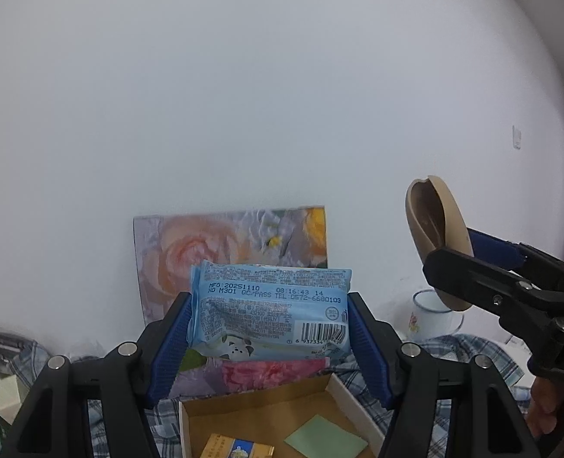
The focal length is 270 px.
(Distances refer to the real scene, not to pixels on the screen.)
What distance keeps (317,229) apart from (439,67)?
0.562 meters

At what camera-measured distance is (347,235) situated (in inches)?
18.91

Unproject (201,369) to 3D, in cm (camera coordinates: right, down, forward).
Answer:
(-12.4, 22.0, 36.0)

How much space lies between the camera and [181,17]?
31.7cm

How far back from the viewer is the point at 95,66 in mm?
286

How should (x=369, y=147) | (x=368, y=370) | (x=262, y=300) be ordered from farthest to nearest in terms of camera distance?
(x=369, y=147)
(x=262, y=300)
(x=368, y=370)

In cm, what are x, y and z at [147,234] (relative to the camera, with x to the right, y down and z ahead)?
(-19.4, 0.8, 35.2)

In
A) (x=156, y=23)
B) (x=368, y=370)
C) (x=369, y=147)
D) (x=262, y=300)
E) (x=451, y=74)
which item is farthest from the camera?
(x=451, y=74)

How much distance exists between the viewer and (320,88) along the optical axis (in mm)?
418

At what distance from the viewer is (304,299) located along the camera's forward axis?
100 mm

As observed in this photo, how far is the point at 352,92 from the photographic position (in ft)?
1.438

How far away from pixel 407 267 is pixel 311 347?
0.536 m

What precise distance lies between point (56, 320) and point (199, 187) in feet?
1.181

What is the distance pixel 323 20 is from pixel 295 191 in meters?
0.352

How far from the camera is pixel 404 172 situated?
50.5cm

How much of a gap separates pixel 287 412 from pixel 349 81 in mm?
572

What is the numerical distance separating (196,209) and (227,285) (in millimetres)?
308

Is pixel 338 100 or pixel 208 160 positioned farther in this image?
pixel 338 100

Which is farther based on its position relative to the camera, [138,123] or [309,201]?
[309,201]

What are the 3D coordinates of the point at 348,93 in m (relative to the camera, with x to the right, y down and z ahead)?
(0.125, -0.249, 0.436)

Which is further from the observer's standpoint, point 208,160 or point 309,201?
point 309,201

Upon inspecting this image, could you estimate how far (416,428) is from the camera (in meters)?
0.042

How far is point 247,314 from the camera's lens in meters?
0.096
